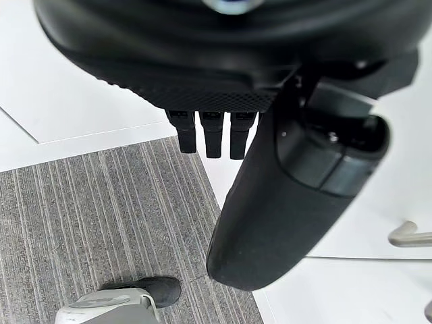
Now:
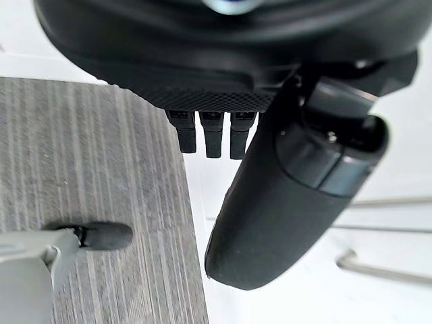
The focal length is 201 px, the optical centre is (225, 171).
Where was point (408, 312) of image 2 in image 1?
out of view
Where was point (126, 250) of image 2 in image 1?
[178, 303]
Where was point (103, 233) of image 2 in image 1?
[153, 290]
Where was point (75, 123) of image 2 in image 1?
[112, 187]
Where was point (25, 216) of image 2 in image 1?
[83, 285]
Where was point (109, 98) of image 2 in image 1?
[135, 156]
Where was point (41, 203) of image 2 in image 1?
[94, 270]
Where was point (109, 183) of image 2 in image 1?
[150, 236]
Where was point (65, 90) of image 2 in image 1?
[98, 160]
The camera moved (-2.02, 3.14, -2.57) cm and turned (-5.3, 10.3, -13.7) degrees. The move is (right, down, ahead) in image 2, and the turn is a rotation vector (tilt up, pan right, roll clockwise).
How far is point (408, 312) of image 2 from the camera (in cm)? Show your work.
Same point in image 1: out of view, so can't triangulate
Depth ≈ 17.6 cm
